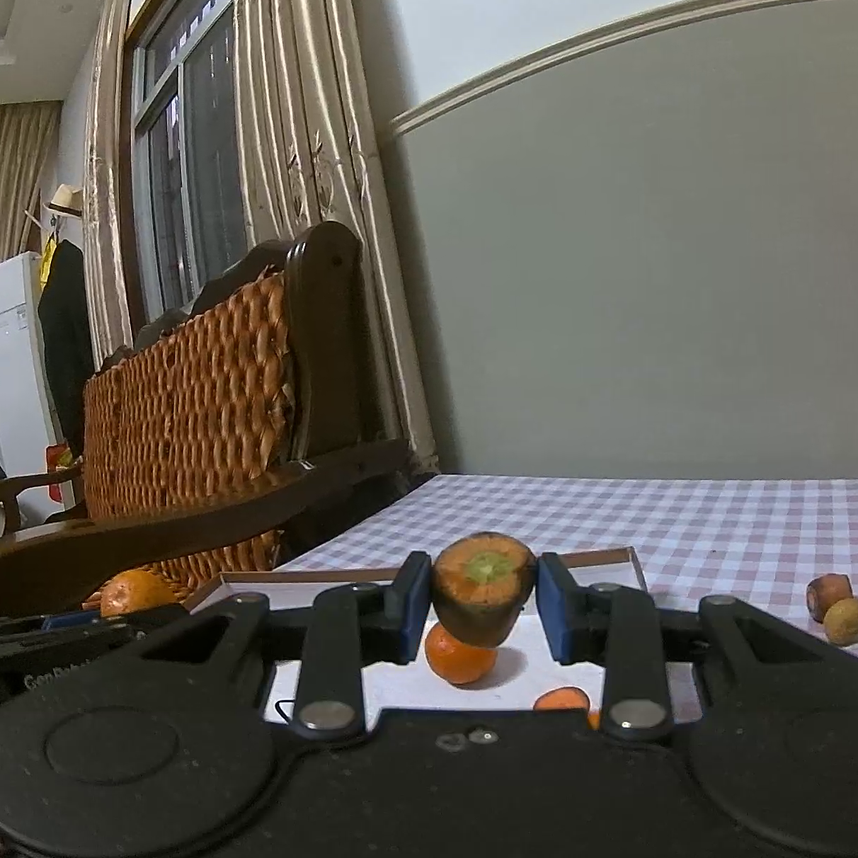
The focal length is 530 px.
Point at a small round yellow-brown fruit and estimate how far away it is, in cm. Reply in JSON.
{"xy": [844, 621], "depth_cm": 22.9}
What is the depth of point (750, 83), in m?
0.422
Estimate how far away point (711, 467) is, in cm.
57.0
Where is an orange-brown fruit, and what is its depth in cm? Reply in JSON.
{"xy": [487, 573], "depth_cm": 13.0}
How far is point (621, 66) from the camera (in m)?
0.497
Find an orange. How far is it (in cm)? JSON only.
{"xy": [459, 663], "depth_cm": 27.2}
